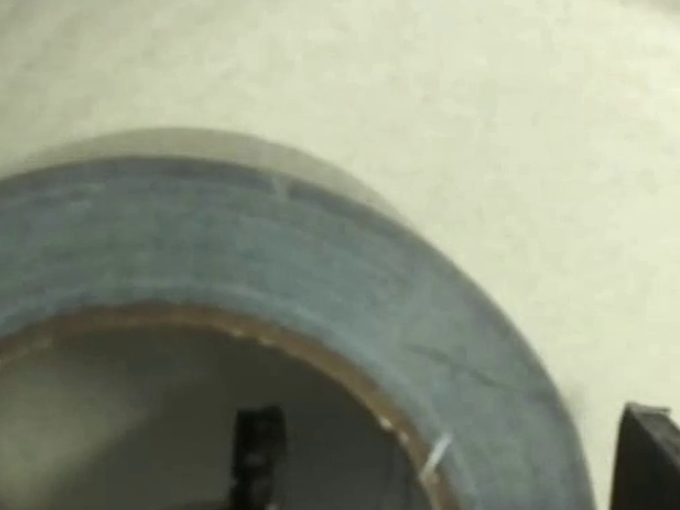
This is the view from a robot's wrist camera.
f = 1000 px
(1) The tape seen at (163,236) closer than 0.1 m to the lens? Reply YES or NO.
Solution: NO
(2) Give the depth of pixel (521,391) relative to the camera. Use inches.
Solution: 5.7 in
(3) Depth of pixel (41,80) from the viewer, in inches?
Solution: 6.9 in
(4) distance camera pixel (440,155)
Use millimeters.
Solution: 180 mm
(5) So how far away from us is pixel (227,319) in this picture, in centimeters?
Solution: 13.9 cm
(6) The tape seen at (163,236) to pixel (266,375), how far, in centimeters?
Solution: 5.6 cm
